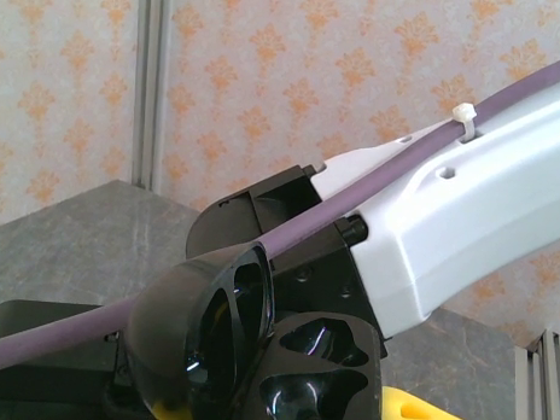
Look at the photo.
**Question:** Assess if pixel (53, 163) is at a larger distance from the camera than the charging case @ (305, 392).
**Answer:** yes

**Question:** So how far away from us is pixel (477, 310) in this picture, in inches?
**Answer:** 28.3 inches

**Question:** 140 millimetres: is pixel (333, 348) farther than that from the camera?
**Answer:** no

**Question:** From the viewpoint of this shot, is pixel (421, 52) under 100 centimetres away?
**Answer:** yes

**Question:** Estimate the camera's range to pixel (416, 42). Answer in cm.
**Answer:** 64.0 centimetres

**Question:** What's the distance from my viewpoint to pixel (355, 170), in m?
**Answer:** 0.183 metres

